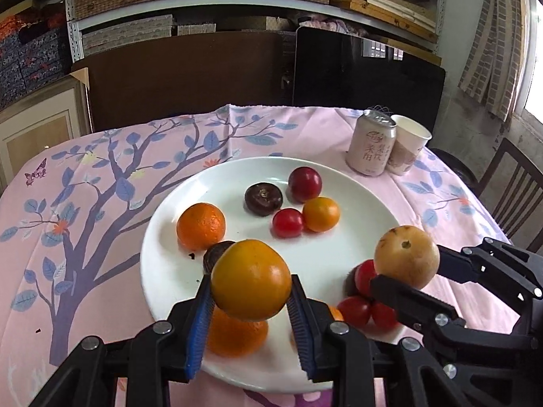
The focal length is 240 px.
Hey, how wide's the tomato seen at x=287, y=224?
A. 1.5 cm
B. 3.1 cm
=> B
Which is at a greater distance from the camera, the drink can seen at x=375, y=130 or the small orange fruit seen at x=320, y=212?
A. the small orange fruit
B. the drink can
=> B
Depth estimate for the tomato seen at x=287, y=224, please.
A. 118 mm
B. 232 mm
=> B
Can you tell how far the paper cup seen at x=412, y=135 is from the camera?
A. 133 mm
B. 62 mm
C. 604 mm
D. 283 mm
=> D
